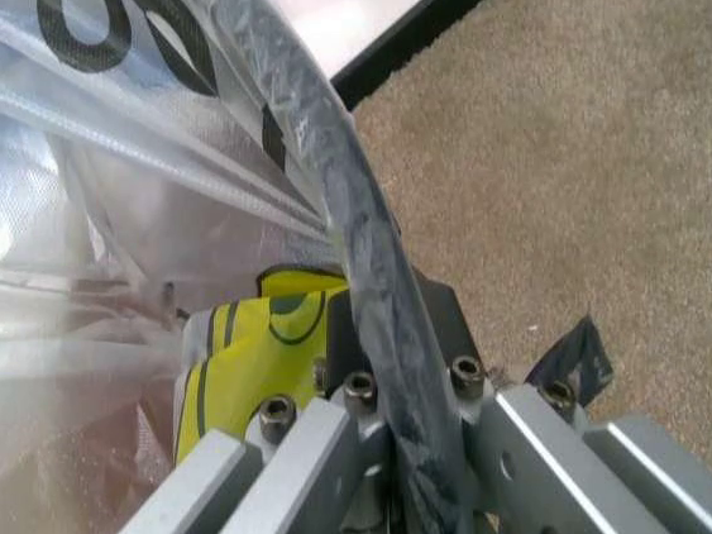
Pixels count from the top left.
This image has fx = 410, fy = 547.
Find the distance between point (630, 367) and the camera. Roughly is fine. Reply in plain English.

It's about 0.35 m away.

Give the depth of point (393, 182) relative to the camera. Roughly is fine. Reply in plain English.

Somewhere near 0.49 m.

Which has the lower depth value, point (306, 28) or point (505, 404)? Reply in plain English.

Point (505, 404).

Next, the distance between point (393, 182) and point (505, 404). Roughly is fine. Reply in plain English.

Roughly 0.42 m in a straight line.

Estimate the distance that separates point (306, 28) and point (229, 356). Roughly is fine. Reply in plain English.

Just about 0.38 m.

